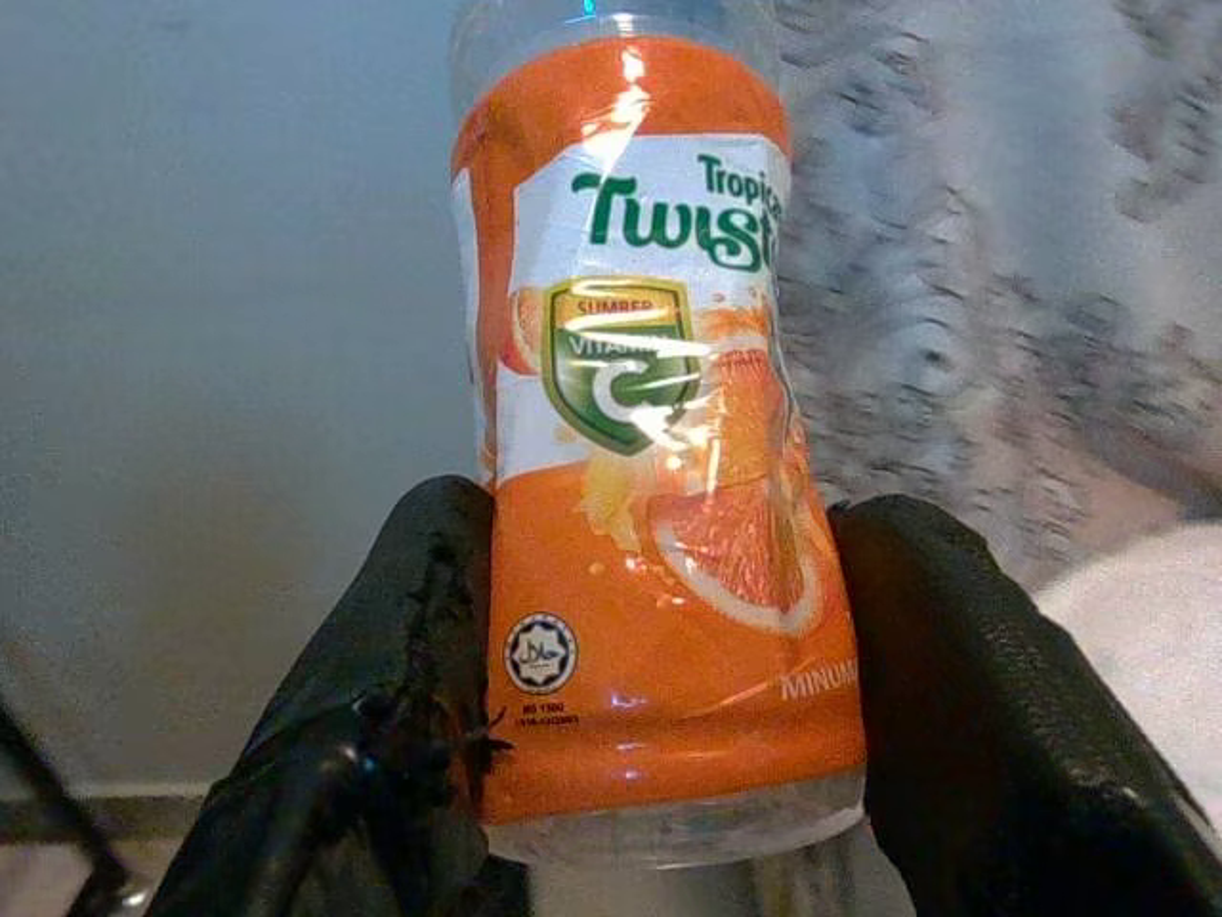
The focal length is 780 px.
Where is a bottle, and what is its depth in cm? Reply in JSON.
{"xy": [650, 478], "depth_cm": 8.2}
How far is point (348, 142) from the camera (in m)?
0.509
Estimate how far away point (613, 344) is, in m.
0.087
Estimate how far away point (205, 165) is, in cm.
51.9
